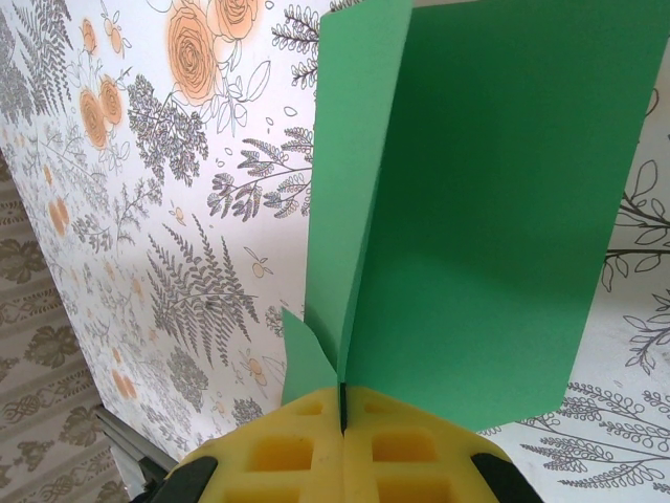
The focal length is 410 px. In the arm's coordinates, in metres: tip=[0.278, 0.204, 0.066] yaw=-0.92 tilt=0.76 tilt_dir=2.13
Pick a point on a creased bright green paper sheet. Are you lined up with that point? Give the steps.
Creased bright green paper sheet: pixel (466, 198)
Where the gripper would land, going straight down: (432, 336)
Gap right in the picture ≈ 0.004 m
Gap up in the picture ≈ 0.042 m
Picture right, in the arm's axes = (cos(yaw), sin(yaw)) = (cos(-0.92), sin(-0.92)) = (0.606, -0.796)
Picture up, in the arm's axes = (-sin(yaw), cos(yaw)) = (0.796, 0.606)
Move = gap right × picture right + gap up × picture up = 0.004 × (0.606, -0.796) + 0.042 × (0.796, 0.606) = (0.036, 0.022) m
Target = tip + move = (0.278, 0.204) + (0.036, 0.022) = (0.314, 0.226) m
Length of the move = √(0.036² + 0.022²) = 0.042 m
Lined up (within 0.02 m)? 0.042 ≥ 0.02, so no
